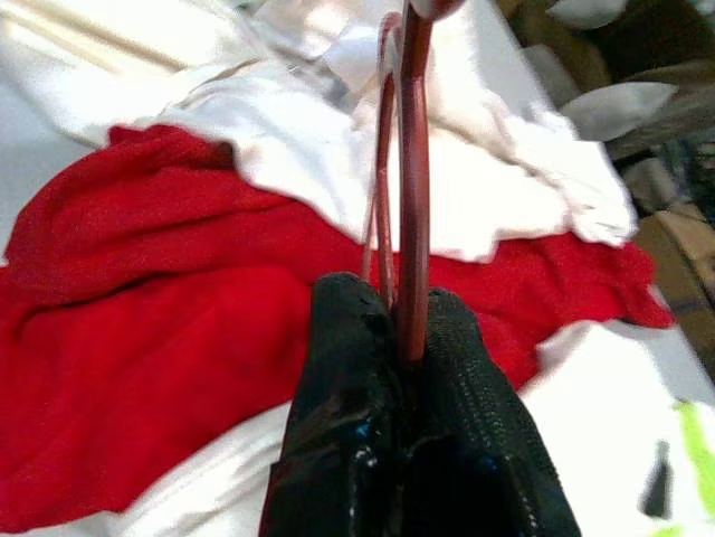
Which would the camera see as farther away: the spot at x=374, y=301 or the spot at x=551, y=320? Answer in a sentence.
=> The spot at x=551, y=320 is the farther one.
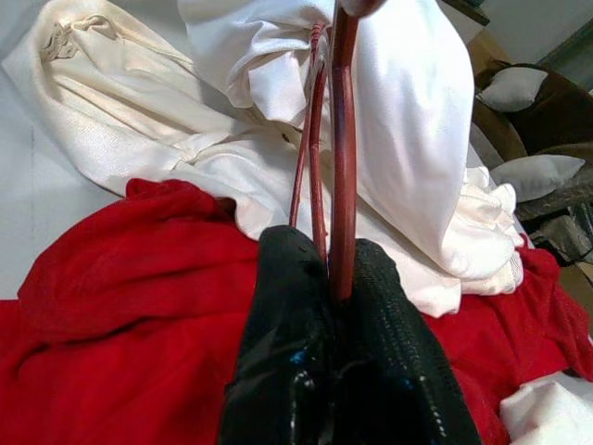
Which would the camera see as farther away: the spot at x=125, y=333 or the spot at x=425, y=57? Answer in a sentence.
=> The spot at x=425, y=57 is the farther one.
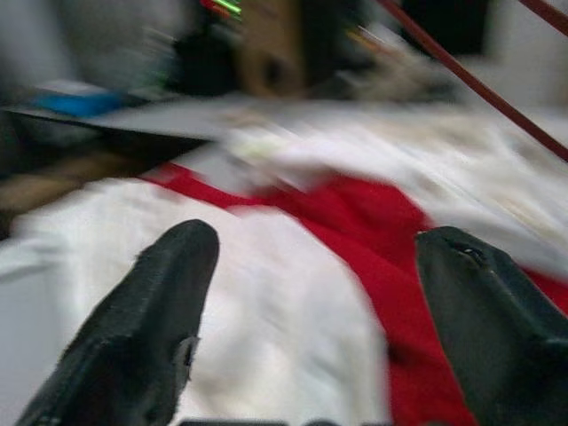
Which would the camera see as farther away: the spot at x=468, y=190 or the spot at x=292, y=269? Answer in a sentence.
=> The spot at x=468, y=190 is the farther one.
